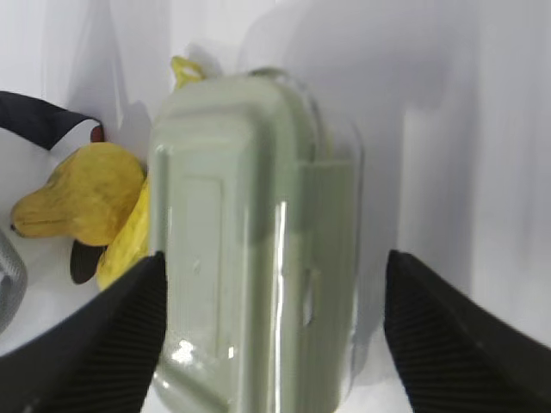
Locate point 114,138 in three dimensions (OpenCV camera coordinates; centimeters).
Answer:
(-14.6, -4.7, 37.9)

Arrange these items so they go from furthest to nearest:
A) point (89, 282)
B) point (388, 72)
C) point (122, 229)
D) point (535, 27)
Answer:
1. point (89, 282)
2. point (122, 229)
3. point (388, 72)
4. point (535, 27)

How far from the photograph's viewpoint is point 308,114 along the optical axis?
140mm

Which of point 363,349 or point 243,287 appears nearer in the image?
point 243,287

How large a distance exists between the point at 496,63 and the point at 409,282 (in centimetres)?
9.3

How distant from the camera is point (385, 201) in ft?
0.597

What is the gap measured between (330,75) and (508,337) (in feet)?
0.495

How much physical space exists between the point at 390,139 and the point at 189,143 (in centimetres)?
8.3

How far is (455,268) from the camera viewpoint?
0.160m

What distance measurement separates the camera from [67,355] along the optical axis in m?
0.070

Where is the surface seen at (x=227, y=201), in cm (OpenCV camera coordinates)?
(-1.8, 0.4, 15.1)

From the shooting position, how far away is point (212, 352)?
16.2cm

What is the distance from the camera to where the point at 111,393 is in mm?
83

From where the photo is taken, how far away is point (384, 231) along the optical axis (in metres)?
0.182

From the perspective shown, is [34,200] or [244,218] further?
[34,200]

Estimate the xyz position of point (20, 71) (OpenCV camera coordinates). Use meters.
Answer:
(-0.368, -0.171, 0.610)

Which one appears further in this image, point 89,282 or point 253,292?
point 89,282

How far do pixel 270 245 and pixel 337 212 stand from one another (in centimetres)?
2.7

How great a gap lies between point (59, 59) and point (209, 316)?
17.19 inches

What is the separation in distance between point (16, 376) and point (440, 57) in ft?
0.532

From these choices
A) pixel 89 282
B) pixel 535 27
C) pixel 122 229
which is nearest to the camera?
pixel 535 27

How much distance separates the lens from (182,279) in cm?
17.7

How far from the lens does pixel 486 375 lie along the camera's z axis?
2.67 inches
